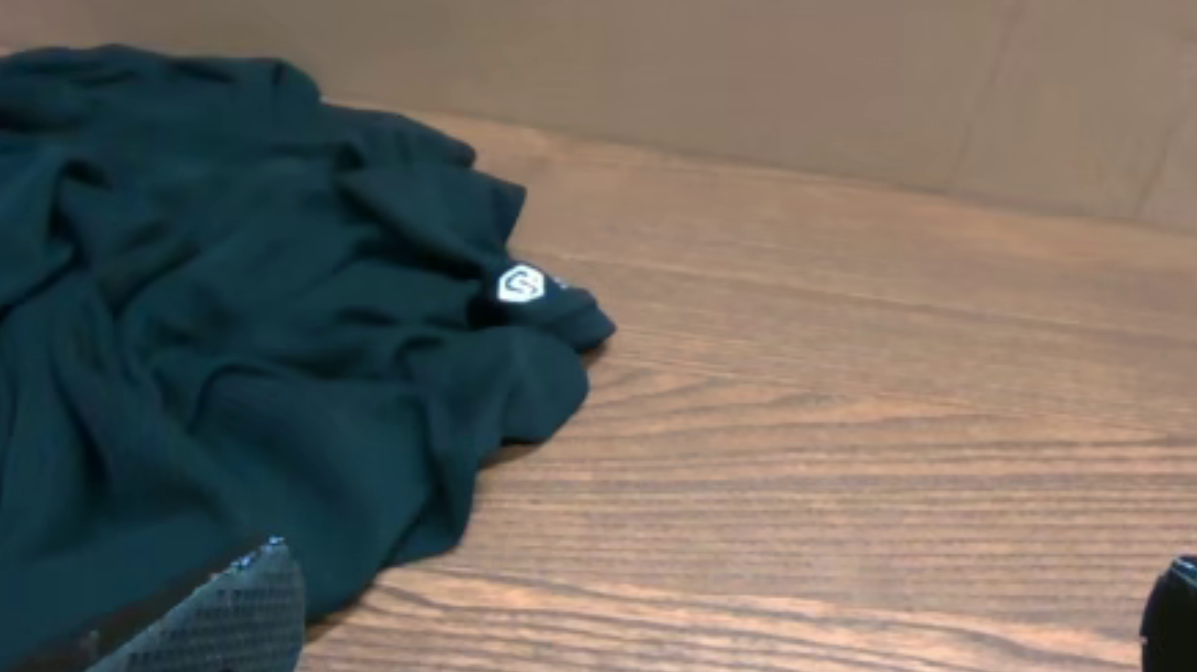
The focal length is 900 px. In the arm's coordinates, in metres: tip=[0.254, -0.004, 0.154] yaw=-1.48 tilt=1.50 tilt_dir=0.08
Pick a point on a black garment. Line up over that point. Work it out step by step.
Black garment: pixel (212, 341)
Spot straight below the gripper: below the image
Gap right in the image ≈ -0.162 m
Gap up in the image ≈ 0.196 m
Image right, in the arm's axes = (cos(yaw), sin(yaw)) = (cos(-1.48), sin(-1.48)) = (0.091, -0.996)
Image up, in the arm's axes = (-sin(yaw), cos(yaw)) = (0.996, 0.091)
Move = gap right × image right + gap up × image up = -0.162 × (0.091, -0.996) + 0.196 × (0.996, 0.091) = (0.180, 0.179) m
New position = tip + move = (0.254, -0.004) + (0.180, 0.179) = (0.434, 0.175) m
Distance to move = √(0.180² + 0.179²) = 0.254 m
Already lined up (within 0.02 m)? 0.254 ≥ 0.02, so no
